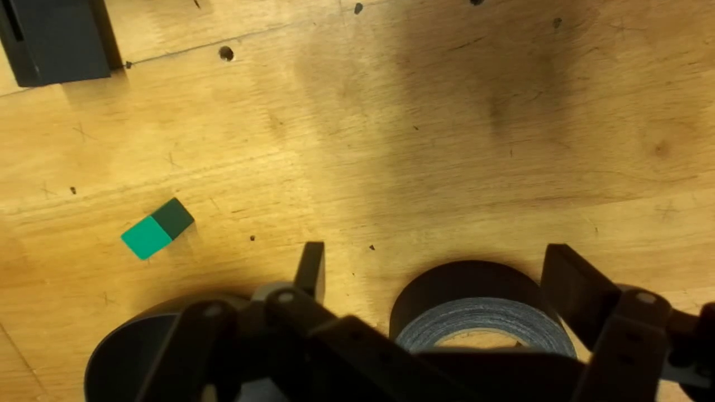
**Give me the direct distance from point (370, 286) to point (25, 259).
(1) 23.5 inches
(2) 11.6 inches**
(2) 11.6 inches

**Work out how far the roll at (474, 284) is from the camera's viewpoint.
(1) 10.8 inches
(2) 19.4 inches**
(1) 10.8 inches

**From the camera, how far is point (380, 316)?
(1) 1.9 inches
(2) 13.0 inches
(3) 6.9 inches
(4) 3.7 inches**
(2) 13.0 inches

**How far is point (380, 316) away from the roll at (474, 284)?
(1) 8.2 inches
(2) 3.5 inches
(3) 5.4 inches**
(2) 3.5 inches

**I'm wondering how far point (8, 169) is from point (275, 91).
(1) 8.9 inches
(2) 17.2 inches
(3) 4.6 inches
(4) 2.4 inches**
(1) 8.9 inches

